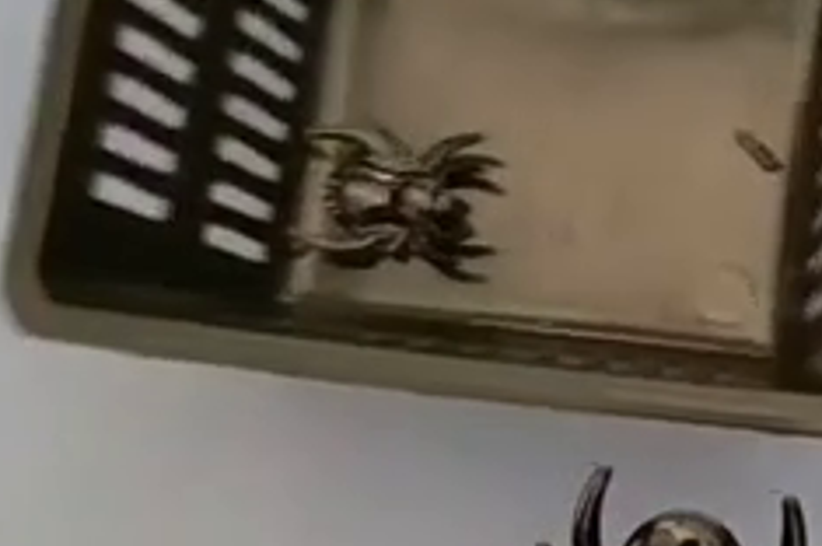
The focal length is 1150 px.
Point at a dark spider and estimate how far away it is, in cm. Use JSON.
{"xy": [400, 215], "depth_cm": 19.2}
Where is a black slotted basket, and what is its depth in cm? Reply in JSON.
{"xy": [166, 159], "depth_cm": 16.6}
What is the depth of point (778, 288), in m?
0.18
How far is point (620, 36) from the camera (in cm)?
19.1
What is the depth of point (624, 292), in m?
0.19
